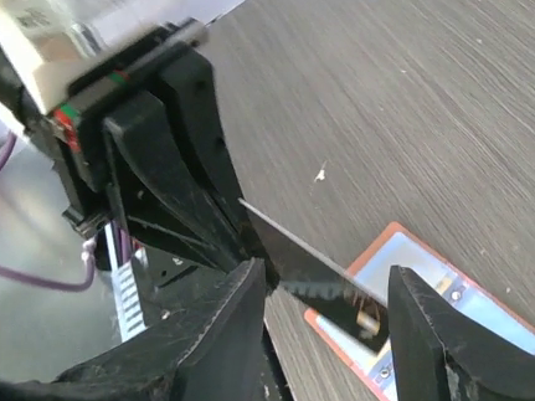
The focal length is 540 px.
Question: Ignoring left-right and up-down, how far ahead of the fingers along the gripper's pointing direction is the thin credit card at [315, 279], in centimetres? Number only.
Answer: 5

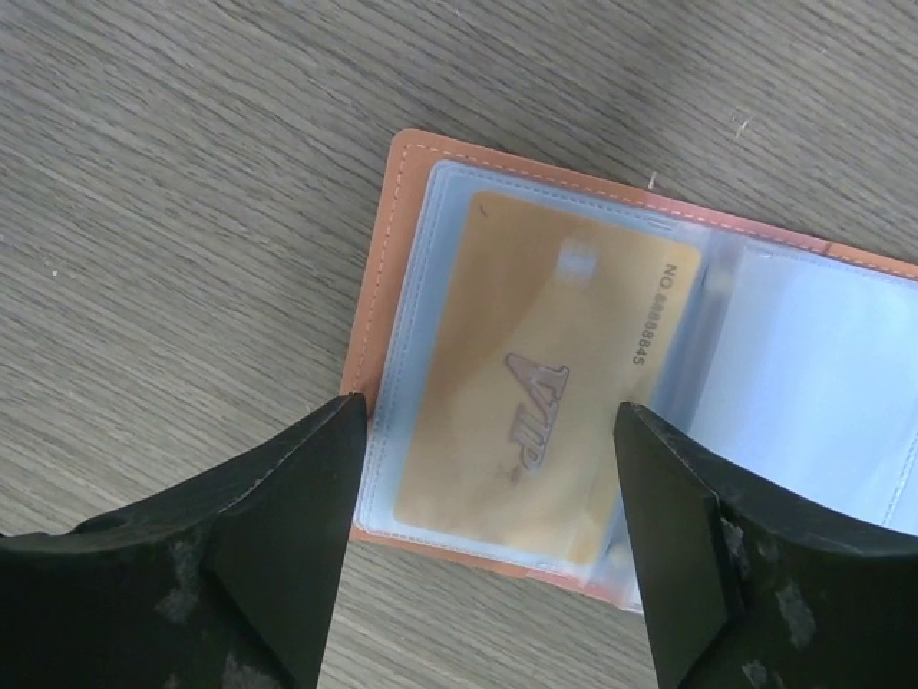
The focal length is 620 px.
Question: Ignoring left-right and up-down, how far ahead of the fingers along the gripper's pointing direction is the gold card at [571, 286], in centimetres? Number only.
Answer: 2

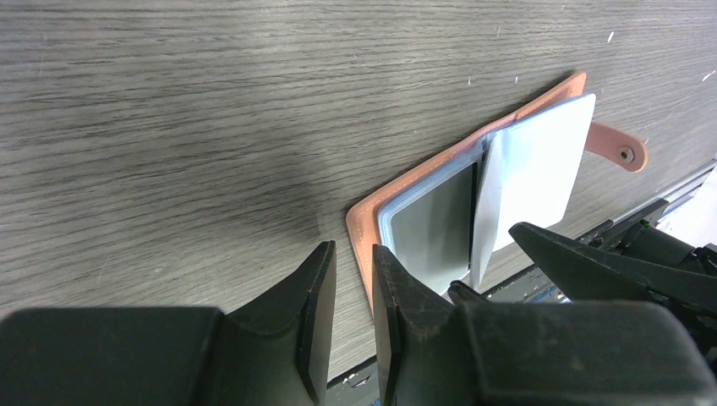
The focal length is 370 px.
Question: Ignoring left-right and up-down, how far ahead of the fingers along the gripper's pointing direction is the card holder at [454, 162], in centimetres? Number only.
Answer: 4

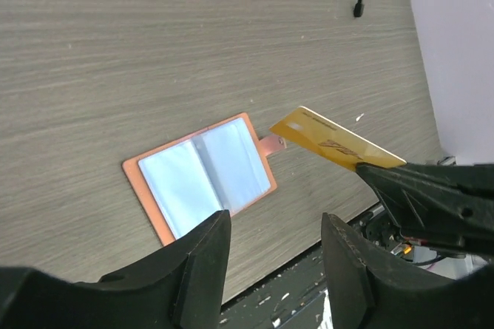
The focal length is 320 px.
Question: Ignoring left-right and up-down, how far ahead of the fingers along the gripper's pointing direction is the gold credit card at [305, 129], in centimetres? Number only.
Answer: 8

